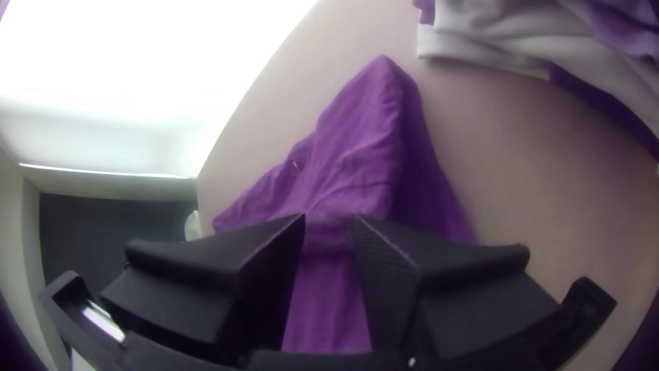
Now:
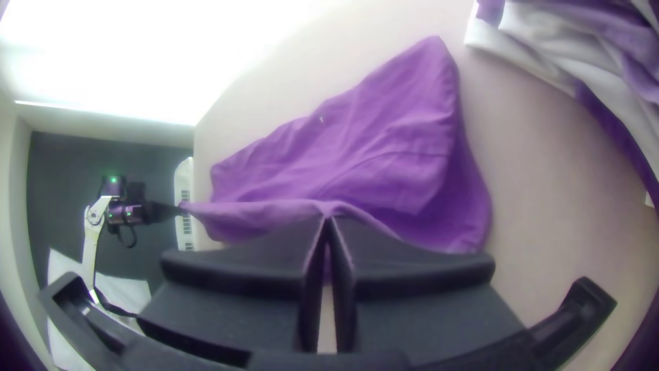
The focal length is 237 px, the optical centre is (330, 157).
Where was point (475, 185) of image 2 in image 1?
[452, 209]
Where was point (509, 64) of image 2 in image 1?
[469, 65]
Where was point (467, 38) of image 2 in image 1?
[419, 49]
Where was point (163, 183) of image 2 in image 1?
[176, 238]
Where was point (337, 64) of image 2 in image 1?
[303, 106]
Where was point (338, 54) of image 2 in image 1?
[303, 95]
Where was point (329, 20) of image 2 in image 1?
[292, 62]
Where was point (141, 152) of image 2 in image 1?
[150, 210]
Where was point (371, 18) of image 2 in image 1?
[327, 51]
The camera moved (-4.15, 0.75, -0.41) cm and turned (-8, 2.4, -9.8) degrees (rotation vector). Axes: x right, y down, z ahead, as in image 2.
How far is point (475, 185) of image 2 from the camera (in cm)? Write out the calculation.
Same point in image 1: (452, 209)
Lens distortion: too large to triangulate
Depth ~ 16.7 cm
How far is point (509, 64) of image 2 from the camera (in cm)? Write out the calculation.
Same point in image 1: (469, 65)
Lens distortion: too large to triangulate
Depth ~ 15.2 cm
